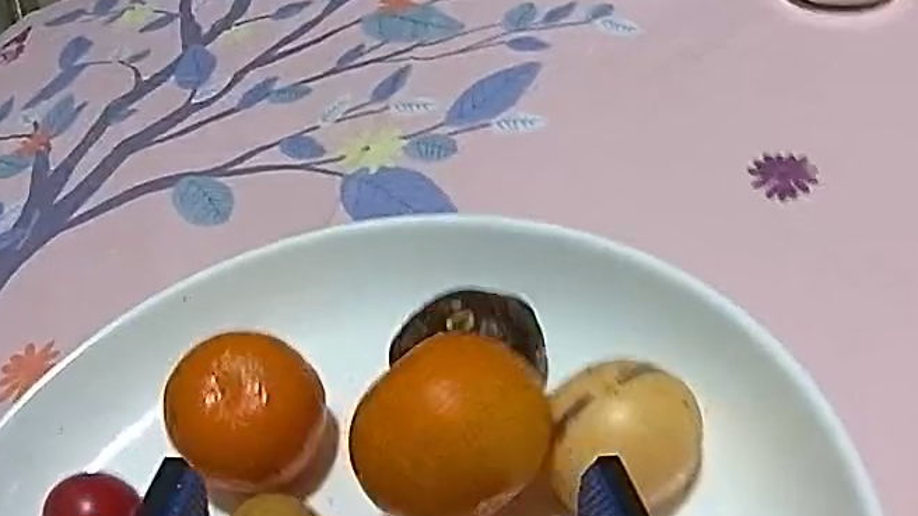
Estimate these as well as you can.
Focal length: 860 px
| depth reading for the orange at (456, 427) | 7.2 inches. |
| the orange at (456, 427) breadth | 1.8 inches. |
